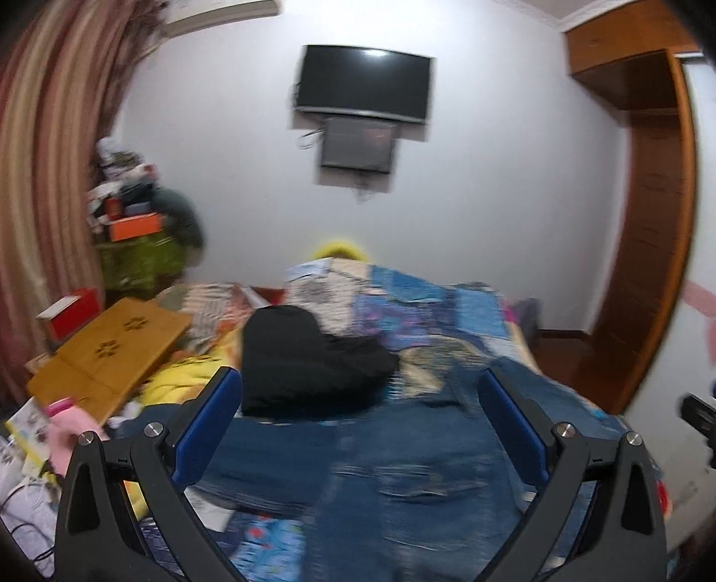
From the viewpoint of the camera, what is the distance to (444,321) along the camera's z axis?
79.2cm

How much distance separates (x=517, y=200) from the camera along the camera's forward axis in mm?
1504

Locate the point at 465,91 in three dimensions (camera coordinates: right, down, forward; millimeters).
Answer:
(617, -1150, 1253)

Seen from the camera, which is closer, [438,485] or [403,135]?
[438,485]

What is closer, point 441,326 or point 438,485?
point 438,485

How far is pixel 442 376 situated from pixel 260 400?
0.320 m

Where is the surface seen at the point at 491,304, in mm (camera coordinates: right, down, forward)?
(463, 46, 904)

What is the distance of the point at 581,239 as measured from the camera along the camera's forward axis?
1.604m

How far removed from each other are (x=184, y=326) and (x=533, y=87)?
7.244ft

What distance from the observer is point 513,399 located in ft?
0.281

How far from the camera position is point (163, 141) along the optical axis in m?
1.275

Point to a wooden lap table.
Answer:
(106, 356)

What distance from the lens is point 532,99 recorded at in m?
1.240

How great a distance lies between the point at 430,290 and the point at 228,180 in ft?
4.182

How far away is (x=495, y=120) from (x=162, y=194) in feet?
6.271

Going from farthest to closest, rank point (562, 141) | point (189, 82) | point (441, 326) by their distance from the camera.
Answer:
point (562, 141), point (189, 82), point (441, 326)

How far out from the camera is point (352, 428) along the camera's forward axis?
0.393 metres

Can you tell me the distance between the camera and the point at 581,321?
6.180 ft
